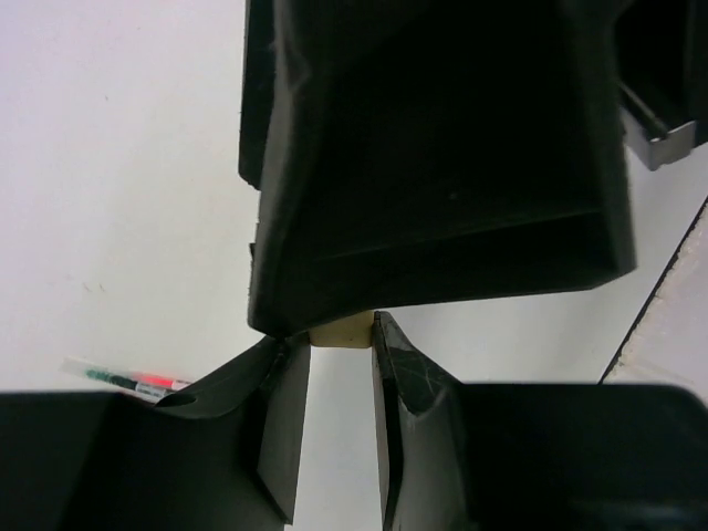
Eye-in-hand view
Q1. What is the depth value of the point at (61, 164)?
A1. 0.402 metres

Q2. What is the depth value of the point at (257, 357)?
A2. 0.099 metres

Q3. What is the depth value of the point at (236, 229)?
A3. 0.395 metres

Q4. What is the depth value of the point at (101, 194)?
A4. 0.403 metres

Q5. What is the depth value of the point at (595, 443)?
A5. 0.032 metres

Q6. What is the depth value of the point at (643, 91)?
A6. 0.070 metres

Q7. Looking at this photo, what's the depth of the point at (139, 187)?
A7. 0.398 metres

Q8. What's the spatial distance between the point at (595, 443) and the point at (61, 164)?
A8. 0.487 metres

